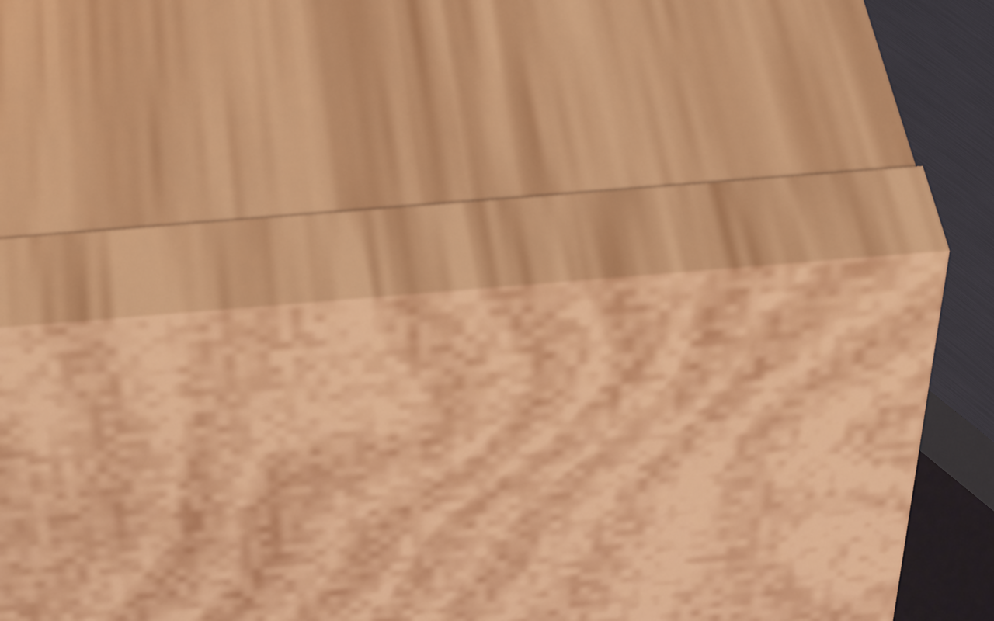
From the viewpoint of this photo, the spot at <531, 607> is 0.328 m away.
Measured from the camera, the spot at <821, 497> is 0.321 m away.
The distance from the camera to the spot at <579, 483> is 0.315 m.
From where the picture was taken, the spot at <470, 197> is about 0.303 m away.
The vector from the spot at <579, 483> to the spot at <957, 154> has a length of 1.967 m.
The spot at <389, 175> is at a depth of 0.305 m.
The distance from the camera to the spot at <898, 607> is 1.002 m.
